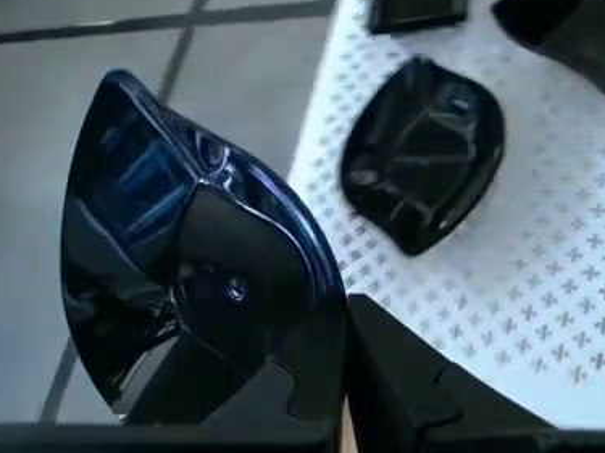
Would the glossy black mini shaped plate located at x=423, y=153 be cut away before the middle if you cropped the photo bit by bit from its right side?
yes
With sorted(objs, key=lambda o: -o.x), would the small square black plate located at x=420, y=2 appear before or after a detection at the image's centre column?
before
